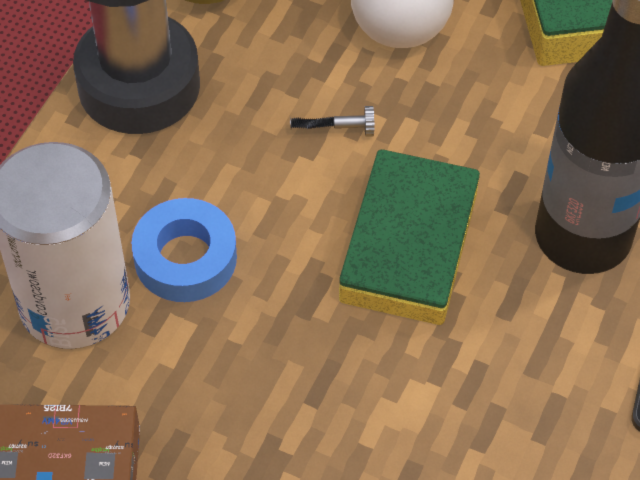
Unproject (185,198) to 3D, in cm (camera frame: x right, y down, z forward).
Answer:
(-8.1, -2.5, 101.6)

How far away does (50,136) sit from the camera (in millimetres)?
1064

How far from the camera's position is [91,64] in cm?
105.1

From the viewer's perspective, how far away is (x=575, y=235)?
38.58 inches

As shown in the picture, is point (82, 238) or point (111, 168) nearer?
point (82, 238)

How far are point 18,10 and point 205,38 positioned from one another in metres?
0.984

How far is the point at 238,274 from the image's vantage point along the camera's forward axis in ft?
3.313

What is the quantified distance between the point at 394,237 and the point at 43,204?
217 mm

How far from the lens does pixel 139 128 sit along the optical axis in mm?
1056

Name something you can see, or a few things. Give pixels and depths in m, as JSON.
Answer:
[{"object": "bolt", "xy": [340, 122], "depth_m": 1.056}, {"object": "can", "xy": [62, 245], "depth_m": 0.885}]

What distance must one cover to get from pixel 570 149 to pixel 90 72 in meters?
0.312

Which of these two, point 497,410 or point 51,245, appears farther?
point 497,410

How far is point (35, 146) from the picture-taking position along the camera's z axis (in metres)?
0.910

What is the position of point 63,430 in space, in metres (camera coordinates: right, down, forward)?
(-0.140, 0.104, 0.920)

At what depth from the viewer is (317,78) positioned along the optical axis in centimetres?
109.0

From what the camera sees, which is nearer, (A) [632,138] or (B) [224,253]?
(A) [632,138]

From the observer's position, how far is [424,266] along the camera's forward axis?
98.2 centimetres

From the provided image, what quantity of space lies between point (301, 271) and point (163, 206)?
0.302 ft
